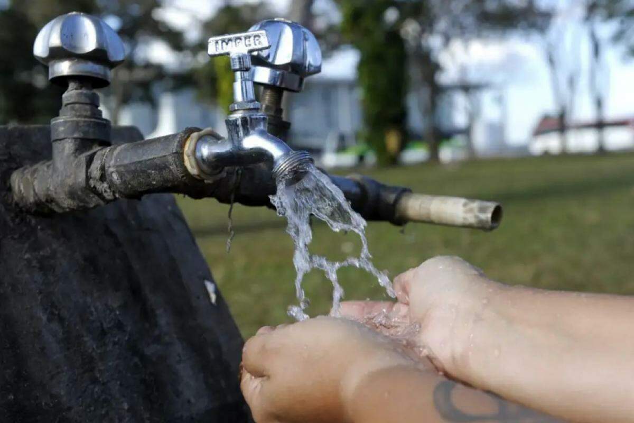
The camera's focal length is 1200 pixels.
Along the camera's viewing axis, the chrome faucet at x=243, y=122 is 81.8 centimetres out.
